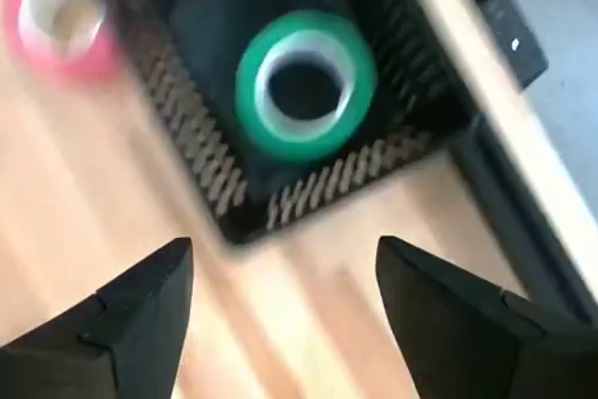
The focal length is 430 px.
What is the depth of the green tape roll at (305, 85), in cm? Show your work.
Actual size ~ 6.3 cm
Edge pixels: (256, 36), (352, 133)
Size in pixels = sqrt((352 - 256)**2 + (133 - 36)**2) = 136 px
Distance from the camera = focal length * actual size / size in pixels = 430 * 6.3 / 136 = 19.9 cm
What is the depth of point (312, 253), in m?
0.226
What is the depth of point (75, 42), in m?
0.210
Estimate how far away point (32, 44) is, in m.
0.215
